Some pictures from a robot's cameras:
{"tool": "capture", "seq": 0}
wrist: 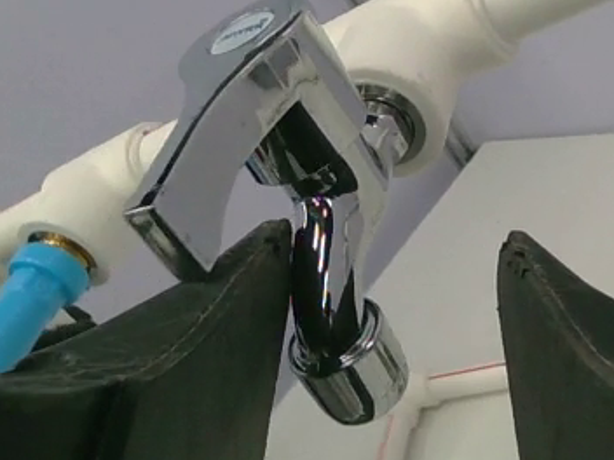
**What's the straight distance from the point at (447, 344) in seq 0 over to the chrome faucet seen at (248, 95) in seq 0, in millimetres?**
about 591 millimeters

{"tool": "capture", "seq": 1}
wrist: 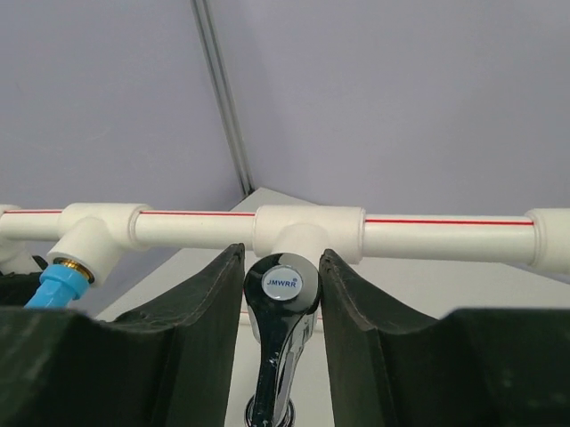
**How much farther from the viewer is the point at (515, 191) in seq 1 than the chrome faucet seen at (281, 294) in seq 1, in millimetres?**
about 422 millimeters

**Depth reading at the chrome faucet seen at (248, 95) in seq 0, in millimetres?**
about 122 millimeters

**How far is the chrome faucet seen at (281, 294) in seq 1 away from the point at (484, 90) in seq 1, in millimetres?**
about 510 millimeters

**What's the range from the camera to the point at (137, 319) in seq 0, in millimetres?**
about 99 millimeters

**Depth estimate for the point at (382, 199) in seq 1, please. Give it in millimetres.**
about 723 millimeters

